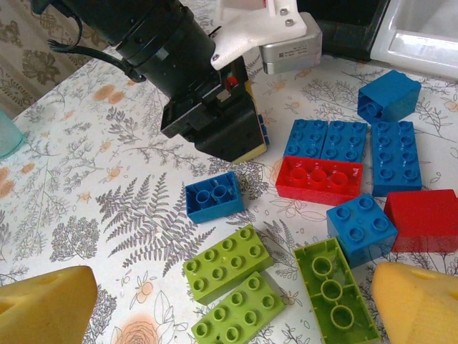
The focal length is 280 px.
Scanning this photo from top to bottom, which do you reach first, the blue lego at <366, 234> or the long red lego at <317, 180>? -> The long red lego.
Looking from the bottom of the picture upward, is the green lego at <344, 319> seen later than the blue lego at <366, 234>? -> No.
